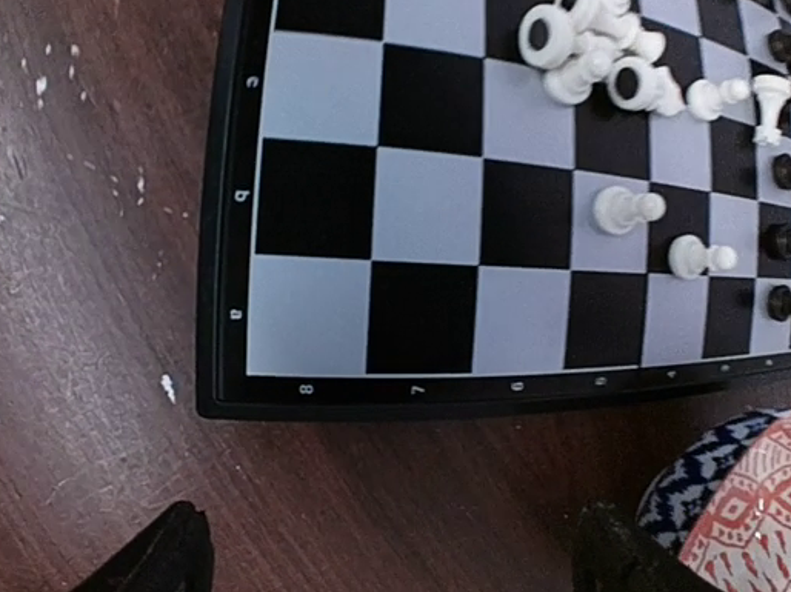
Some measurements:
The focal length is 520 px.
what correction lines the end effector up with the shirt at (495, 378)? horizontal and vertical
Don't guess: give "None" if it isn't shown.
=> None
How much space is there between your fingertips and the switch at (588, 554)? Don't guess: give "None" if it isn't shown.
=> None
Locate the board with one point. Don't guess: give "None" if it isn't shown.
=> (420, 203)
